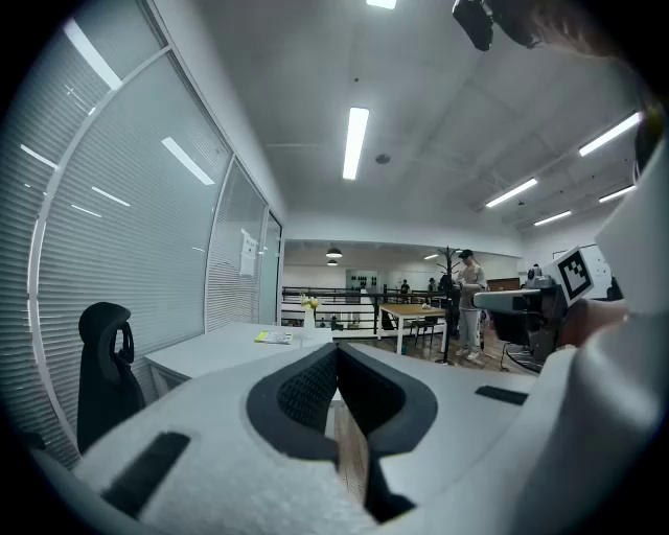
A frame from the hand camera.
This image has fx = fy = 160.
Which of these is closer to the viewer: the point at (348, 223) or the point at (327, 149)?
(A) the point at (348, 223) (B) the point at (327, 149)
B
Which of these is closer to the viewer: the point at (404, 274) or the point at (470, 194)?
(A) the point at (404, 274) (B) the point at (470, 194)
B
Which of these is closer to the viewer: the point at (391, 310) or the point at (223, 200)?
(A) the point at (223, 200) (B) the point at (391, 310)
A
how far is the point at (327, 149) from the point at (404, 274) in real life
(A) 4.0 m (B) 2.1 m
A
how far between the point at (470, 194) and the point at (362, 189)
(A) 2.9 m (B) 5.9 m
A
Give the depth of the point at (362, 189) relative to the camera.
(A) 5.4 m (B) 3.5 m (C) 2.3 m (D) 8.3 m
B
